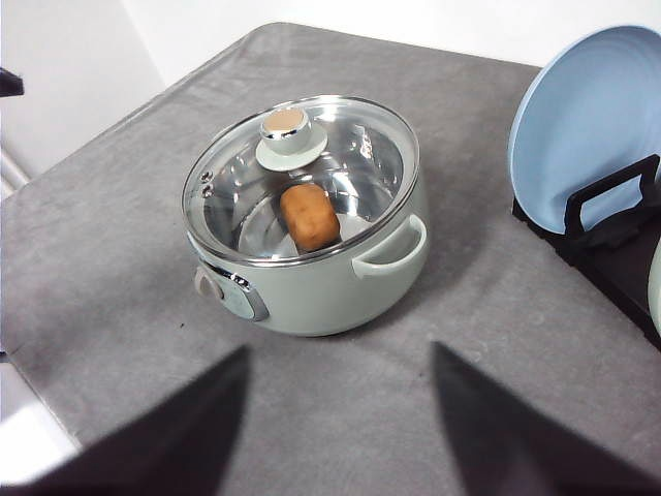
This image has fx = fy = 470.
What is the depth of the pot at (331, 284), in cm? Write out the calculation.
Actual span ≈ 23.1 cm
Opposite edges: (186, 236), (426, 200)
Span in the image = √((426 − 186)² + (236 − 200)²) = 243 px
Depth = focal length × actual span / span in the image = 470 × 23.1 / 243 = 44.7 cm
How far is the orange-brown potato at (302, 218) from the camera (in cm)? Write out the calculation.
Actual span ≈ 5.2 cm
Opposite edges: (286, 225), (333, 208)
Span in the image = √((333 − 286)² + (225 − 208)²) = 50 px
Depth = focal length × actual span / span in the image = 470 × 5.2 / 50 = 48.9 cm
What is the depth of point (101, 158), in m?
0.812
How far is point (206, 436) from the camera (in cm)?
8.9
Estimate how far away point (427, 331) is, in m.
0.472
